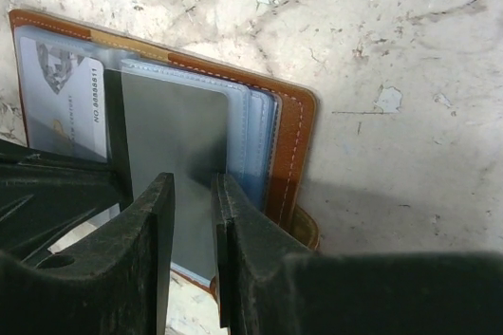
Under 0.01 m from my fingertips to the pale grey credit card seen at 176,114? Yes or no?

no

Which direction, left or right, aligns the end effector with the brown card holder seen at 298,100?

right

